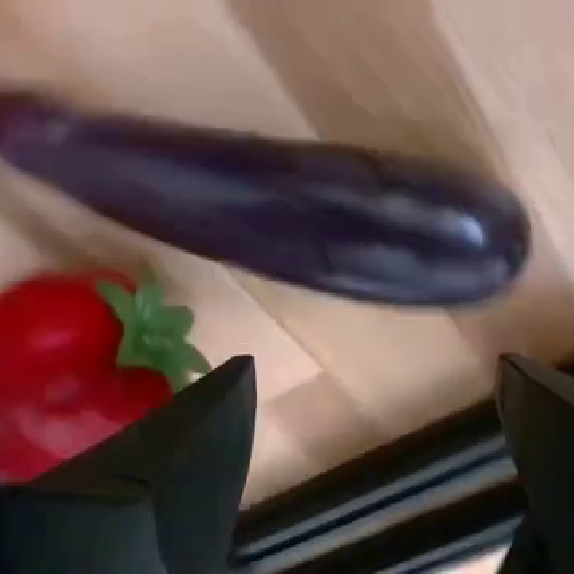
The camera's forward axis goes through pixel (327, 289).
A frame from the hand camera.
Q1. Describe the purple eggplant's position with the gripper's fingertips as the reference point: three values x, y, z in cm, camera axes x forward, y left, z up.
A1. [2.4, 0.2, 3.5]

